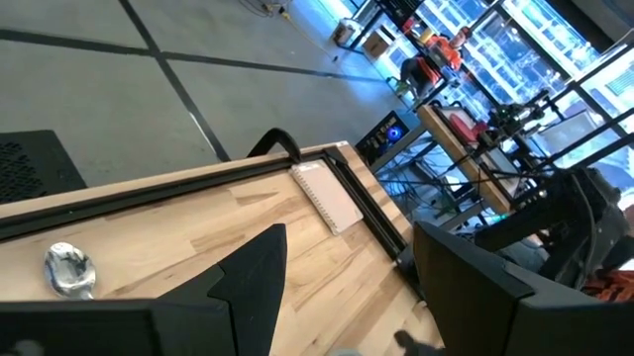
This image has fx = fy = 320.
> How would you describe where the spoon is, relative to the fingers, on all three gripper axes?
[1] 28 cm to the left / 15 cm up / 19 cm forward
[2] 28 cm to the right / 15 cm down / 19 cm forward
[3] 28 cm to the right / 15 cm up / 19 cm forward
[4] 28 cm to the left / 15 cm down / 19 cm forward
[4]
